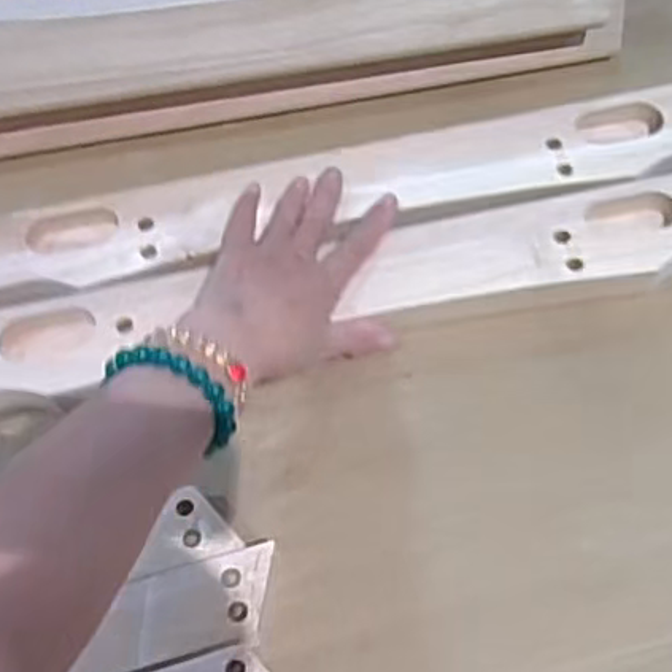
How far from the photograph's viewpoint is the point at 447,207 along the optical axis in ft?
1.87

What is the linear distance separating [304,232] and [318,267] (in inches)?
1.28

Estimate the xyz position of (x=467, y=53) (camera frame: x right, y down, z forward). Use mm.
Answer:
(90, -194, 622)

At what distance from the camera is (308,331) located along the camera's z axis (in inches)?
19.88

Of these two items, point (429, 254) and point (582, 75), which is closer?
point (429, 254)

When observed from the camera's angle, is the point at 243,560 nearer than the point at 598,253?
Yes

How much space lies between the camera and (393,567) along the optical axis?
49.0cm

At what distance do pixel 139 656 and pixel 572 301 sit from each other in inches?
12.29

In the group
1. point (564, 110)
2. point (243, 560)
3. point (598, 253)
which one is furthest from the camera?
point (564, 110)

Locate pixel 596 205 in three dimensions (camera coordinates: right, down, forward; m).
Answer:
(0.161, -0.080, 0.563)

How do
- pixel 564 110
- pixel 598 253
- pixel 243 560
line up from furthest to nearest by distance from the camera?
1. pixel 564 110
2. pixel 598 253
3. pixel 243 560

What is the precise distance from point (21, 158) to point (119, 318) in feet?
0.61

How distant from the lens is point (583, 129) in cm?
59.7

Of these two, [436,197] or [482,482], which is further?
[436,197]

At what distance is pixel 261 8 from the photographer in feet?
1.83

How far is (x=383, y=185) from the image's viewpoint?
1.924ft

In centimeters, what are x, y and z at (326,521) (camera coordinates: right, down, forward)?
(-0.5, 10.1, 50.3)

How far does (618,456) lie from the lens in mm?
512

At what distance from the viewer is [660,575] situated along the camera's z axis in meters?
0.48

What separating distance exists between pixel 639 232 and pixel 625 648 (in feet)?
0.78

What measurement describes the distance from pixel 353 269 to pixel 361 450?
0.347ft

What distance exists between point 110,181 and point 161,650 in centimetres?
34.4

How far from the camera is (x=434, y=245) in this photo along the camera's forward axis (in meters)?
0.55
